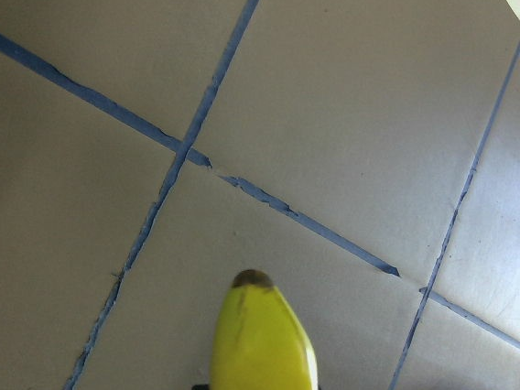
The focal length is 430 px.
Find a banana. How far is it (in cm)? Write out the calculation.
Position in the image: (262, 360)
Opposite edges: (215, 334), (306, 334)
Apparent size = 306 − 215 = 91 px
Actual size ≈ 2.5 cm
Depth = focal length × actual size / apparent size = 430 × 2.5 / 91 = 11.8 cm
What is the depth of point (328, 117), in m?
0.424
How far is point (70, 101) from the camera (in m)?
0.295
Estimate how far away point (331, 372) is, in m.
0.469
